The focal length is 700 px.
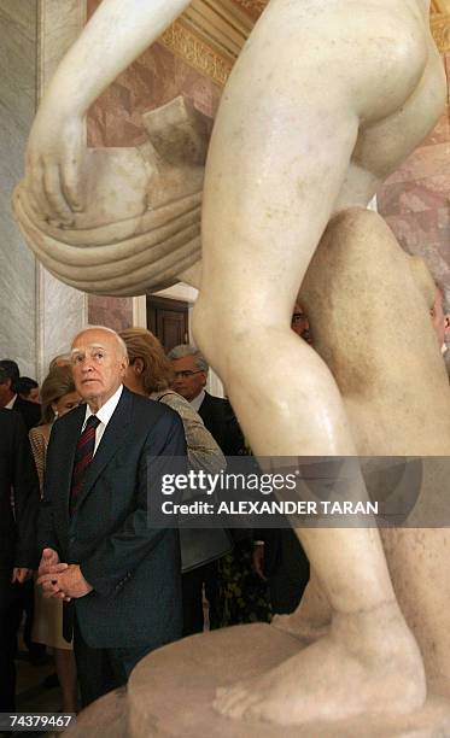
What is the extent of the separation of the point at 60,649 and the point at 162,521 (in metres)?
1.45

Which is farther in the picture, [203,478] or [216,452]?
[216,452]

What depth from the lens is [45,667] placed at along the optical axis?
3893 mm

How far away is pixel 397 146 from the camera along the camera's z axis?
1.36 metres

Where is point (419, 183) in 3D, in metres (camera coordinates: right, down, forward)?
(2.32, -2.21, 8.38)

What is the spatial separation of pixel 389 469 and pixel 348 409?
0.13 meters

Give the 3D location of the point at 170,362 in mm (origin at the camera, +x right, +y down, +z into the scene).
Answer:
(-231, -28, 2988)

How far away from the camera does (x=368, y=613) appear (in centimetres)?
110

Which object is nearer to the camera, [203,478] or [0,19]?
[203,478]

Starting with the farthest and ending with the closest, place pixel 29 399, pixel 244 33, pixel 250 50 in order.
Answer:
pixel 244 33
pixel 29 399
pixel 250 50

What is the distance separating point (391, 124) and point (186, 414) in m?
1.49

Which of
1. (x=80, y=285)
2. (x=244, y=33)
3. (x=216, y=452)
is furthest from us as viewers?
(x=244, y=33)

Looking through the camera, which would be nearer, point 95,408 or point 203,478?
point 203,478

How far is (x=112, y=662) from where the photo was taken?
2.14m

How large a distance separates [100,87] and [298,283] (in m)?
0.50

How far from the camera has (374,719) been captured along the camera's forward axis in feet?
3.49

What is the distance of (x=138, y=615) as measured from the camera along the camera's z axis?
6.86 ft

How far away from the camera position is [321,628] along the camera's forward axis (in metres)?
1.41

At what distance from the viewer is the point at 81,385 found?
88.8 inches

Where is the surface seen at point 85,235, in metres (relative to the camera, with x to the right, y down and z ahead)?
(-0.28, -0.27, 1.42)

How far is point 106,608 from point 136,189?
128cm

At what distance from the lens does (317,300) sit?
1362mm

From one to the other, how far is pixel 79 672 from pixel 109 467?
738 mm
